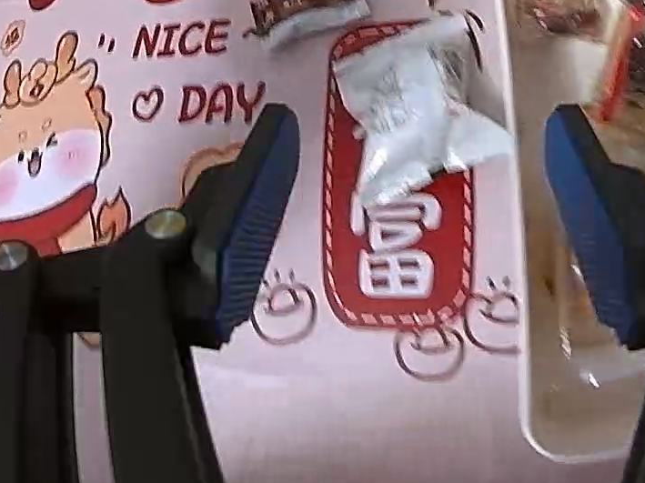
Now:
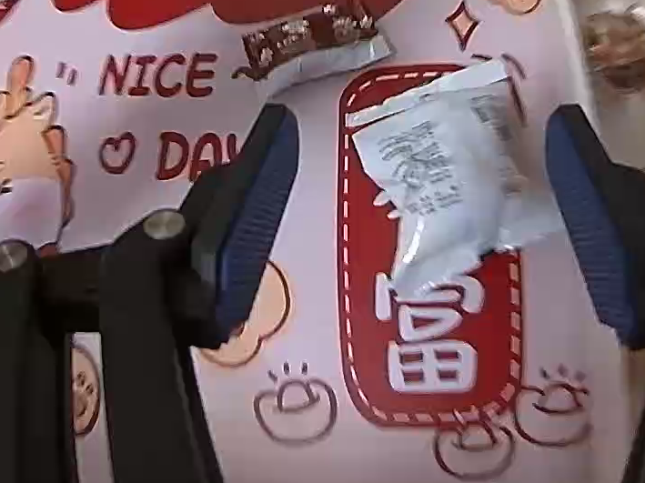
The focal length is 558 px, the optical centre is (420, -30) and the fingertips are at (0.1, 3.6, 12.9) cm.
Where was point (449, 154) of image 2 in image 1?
[404, 86]
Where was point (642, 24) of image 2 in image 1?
out of view
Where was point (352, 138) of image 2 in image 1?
[336, 81]
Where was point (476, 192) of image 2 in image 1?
[427, 116]
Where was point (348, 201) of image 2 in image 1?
[332, 133]
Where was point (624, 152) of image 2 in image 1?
[564, 91]
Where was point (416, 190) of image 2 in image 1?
[377, 115]
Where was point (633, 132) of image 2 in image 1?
[568, 72]
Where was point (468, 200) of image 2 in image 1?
[420, 123]
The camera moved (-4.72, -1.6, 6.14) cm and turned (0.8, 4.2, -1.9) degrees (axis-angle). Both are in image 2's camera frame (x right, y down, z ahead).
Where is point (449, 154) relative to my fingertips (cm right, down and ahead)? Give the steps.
Match in image 1: (404, 86)
Lens distortion: small
With the camera's turn undone = (404, 86) rotated by (-0.8, -4.2, 1.9) degrees = (359, 93)
Disparity in x = 359 - 449 = -90 px
Pixels from centre = 359 - 420 = -61 px
Depth = (focal length * move right - pixels from centre * move ahead) / disparity = (558 * (-4.72) - (-61) * 6.14) / (-90) = (-2633.76 - (-374.54)) / (-90) = -2259.22 / (-90) = 25.1 cm
Right of the camera: about 1.3 cm
Down from the camera: about 8.6 cm
From the fingertips = (right, down, depth) - fingertips = (1.3, 8.6, 25.1) - (0.1, 3.6, 12.9) = (1.2, 5.0, 12.2) cm
Would the fingertips close on that exact spot? no
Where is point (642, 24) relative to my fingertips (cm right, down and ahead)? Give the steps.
Match in image 1: out of view, so can't triangulate
Depth by eye: about 30.7 cm
Right of the camera: about 13.0 cm
Down from the camera: about 3.1 cm
From the fingertips = (right, down, depth) - fingertips = (13.0, 3.1, 30.7) - (0.1, 3.6, 12.9) = (12.9, -0.5, 17.8) cm
Would the fingertips close on that exact spot? no
